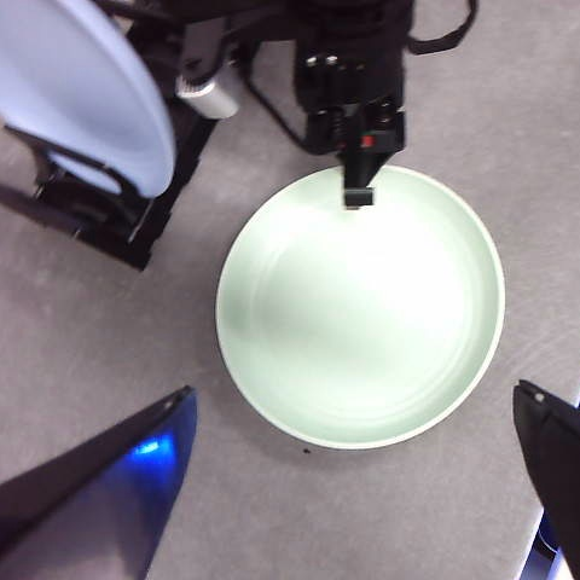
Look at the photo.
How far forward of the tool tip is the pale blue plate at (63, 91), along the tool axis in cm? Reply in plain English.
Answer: The pale blue plate at (63, 91): 32.5 cm.
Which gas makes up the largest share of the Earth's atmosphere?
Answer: Nitrogen
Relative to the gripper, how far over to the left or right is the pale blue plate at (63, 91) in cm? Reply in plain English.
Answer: Should be 21.9 cm left.
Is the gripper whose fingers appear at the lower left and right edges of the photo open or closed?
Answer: The gripper is open, as its two fingers are widely separated.
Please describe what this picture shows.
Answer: The picture shows a pale green plate on a grey surface beneath a black robotic mechanism, with a light blue plate standing in a black rack at the upper left and dark gripper fingers at the lower edges.
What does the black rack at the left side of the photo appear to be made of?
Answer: It appears to be made of black plastic or coated metal.
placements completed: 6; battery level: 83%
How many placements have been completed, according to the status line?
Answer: Six placements have been completed.
